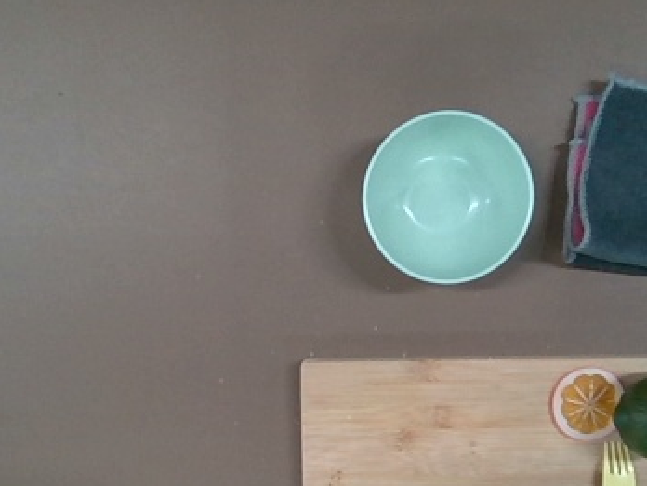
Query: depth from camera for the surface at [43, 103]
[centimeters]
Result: 57.8 cm
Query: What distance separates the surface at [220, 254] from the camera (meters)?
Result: 0.573 m
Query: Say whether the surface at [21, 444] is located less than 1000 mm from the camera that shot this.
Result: yes
